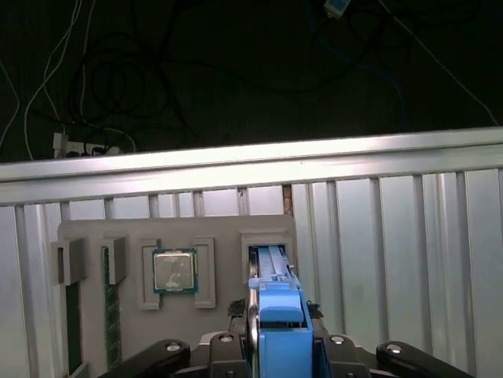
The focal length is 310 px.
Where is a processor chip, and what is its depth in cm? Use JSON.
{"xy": [174, 272], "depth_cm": 25.6}
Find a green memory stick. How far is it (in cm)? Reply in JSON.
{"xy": [112, 316], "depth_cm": 25.6}
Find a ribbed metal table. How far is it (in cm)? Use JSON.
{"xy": [393, 237], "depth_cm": 27.9}
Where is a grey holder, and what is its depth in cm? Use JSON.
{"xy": [95, 231], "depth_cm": 26.5}
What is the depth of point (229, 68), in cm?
108.2
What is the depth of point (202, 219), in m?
0.269
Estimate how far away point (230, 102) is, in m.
1.088
